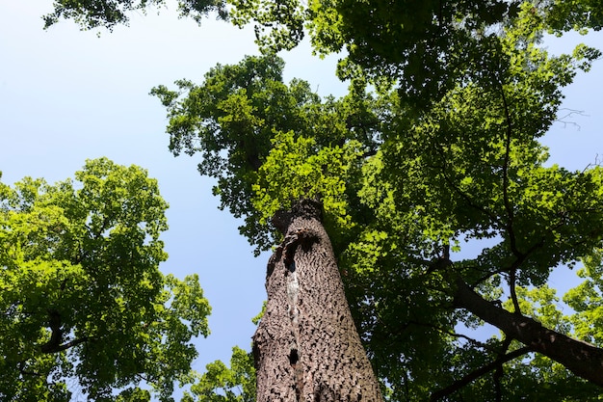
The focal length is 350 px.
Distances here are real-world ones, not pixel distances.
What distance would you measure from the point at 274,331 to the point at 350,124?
12372 millimetres

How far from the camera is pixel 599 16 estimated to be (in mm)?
6688

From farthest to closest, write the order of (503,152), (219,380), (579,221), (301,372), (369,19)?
(219,380) → (503,152) → (579,221) → (369,19) → (301,372)

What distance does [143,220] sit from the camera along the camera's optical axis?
12.1m

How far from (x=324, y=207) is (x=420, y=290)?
276cm

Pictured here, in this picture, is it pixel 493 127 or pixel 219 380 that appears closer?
pixel 493 127

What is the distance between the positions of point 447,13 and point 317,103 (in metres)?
11.0

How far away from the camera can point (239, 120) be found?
490 inches

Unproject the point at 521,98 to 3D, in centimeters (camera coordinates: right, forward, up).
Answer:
(470, 755, 218)

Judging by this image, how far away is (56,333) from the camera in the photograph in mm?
10031

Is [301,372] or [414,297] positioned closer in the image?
[301,372]

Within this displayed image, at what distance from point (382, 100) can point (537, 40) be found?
19.3ft

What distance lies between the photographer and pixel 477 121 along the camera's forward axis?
8.11 m

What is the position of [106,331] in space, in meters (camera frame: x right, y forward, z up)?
(-5.59, 10.14, -3.73)

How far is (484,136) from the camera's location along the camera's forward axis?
25.3ft

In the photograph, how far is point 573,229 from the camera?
23.6 feet

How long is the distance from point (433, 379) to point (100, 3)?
16.0 metres

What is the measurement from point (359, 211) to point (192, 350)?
7.47 meters

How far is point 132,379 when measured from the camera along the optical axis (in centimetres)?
1180

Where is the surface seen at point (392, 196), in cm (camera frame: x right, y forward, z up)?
(226, 880, 12)

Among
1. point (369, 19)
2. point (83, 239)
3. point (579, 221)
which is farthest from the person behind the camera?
point (83, 239)

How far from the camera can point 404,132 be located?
764cm

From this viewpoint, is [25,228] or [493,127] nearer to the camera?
[493,127]
